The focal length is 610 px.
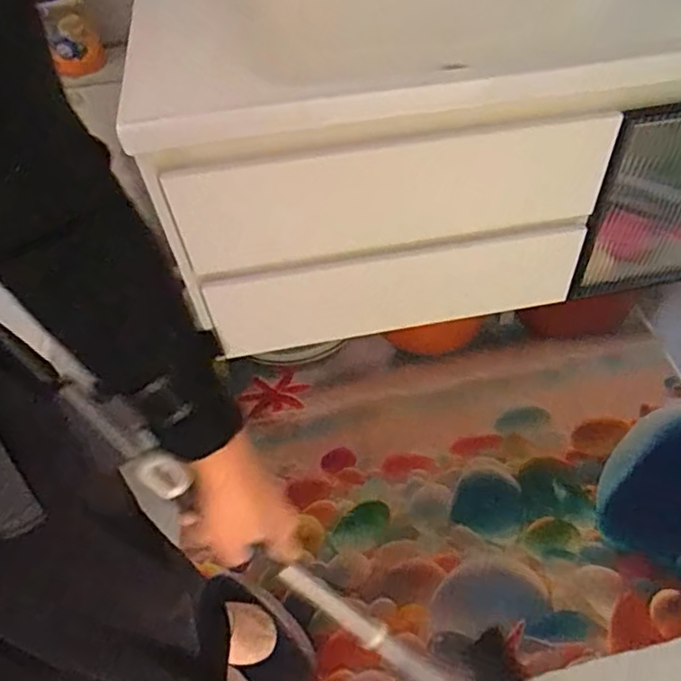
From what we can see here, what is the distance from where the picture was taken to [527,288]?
1.08m

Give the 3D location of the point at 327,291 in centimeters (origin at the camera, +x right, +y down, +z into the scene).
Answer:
(-1.9, -8.3, 101.2)

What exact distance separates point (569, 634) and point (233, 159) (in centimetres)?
98.9

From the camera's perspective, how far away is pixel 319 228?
918mm

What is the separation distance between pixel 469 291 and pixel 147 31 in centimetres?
69.8

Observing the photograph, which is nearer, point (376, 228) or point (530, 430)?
point (376, 228)

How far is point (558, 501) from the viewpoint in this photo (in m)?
1.25

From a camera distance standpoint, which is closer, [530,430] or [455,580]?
[455,580]

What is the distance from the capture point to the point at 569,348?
4.810ft

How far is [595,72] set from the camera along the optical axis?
0.72 metres

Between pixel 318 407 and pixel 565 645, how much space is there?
0.68m

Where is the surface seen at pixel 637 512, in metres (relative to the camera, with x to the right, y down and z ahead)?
(0.605, 0.347, 1.226)

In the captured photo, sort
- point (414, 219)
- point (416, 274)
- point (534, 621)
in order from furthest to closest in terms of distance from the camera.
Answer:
point (534, 621)
point (416, 274)
point (414, 219)

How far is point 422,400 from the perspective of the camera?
141.9 centimetres

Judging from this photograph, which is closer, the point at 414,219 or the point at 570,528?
the point at 414,219

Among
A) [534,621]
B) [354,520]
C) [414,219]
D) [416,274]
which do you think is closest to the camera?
[414,219]

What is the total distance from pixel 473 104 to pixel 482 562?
2.836 feet

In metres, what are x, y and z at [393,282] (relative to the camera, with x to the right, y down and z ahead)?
(0.092, -0.099, 1.022)

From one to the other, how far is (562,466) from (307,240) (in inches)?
30.19

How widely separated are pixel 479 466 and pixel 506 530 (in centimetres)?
14.4

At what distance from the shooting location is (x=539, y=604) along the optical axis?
1.14 meters

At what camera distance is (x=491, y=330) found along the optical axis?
1585 millimetres

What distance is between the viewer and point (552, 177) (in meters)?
0.89
